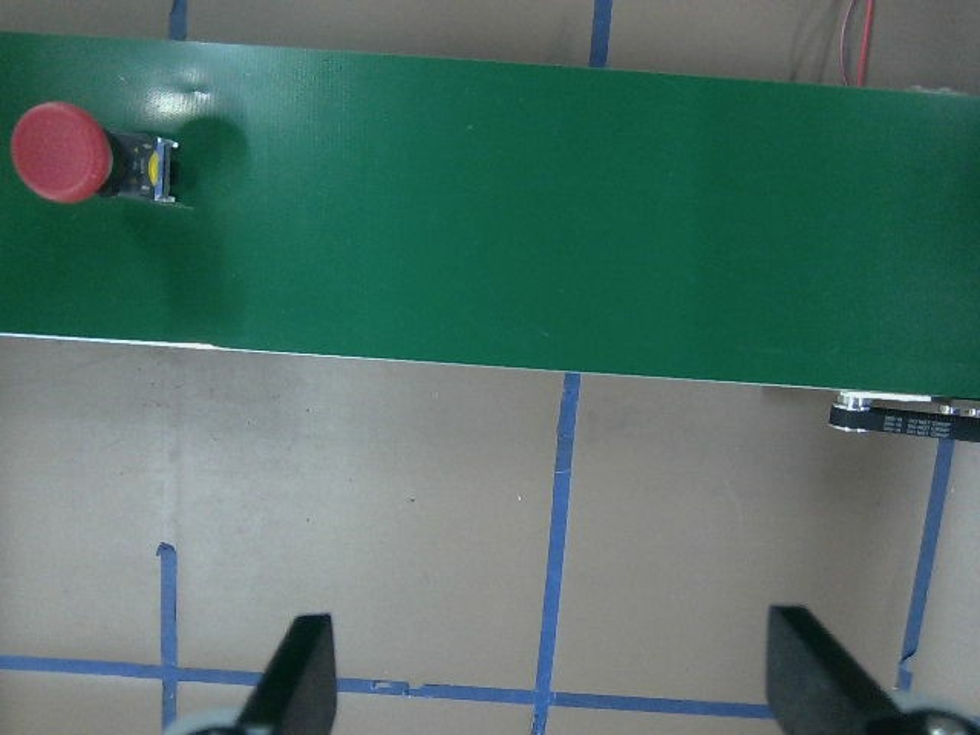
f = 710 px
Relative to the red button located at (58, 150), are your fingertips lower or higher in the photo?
lower
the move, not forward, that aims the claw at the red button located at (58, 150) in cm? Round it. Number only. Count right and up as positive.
(-19, +13)
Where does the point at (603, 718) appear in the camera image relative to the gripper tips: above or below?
below
